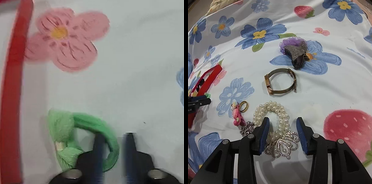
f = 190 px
Find the depth of the tray at x=12, y=86.
The tray at x=12, y=86 sits about 12.7 centimeters away.
Now find how far the tray at x=12, y=86 is from the bed at x=137, y=79.
Roughly 9.4 centimeters in a straight line.
camera to the bed at x=137, y=79 distance pls
The camera is 14.2 centimeters from the bed at x=137, y=79.
Find out if the spot at pixel x=62, y=123 is farther than 30 centimeters from the camera
Yes or no?
No
